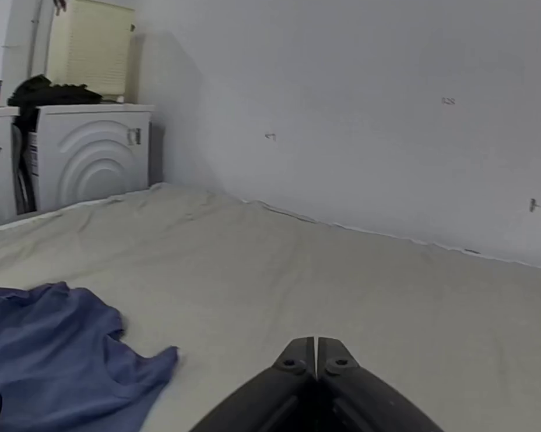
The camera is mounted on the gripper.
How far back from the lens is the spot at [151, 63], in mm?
I'd say 1554 millimetres.
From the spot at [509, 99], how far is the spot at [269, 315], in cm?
Looks like 93.6 centimetres.
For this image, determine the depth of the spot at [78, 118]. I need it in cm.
That's 112.6 centimetres.
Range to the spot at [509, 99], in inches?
31.3 inches.
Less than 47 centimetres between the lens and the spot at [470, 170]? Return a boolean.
False
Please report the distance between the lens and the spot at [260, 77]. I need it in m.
It's 1.237 metres away.
